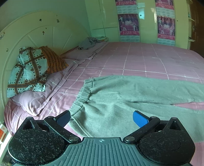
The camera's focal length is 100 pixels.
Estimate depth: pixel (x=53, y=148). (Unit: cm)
4.6

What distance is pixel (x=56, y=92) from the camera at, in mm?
577

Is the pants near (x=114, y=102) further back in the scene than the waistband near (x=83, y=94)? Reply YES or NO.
NO

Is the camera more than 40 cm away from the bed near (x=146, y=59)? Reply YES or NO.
YES

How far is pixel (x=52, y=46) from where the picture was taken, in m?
0.923

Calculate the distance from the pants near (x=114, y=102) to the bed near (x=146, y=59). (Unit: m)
0.527

